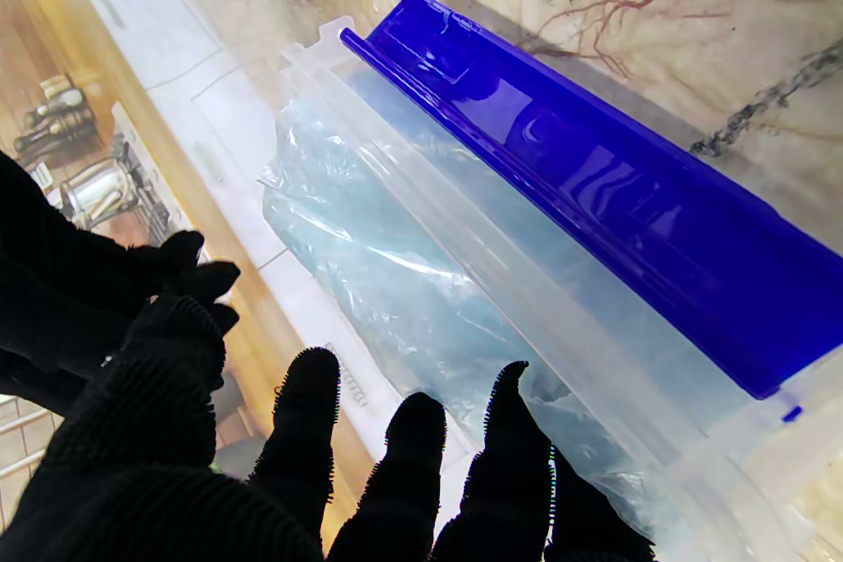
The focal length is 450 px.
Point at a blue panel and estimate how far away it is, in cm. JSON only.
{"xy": [618, 205], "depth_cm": 10.2}
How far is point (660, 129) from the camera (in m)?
0.12
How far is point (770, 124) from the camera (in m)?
0.10
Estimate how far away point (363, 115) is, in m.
0.13
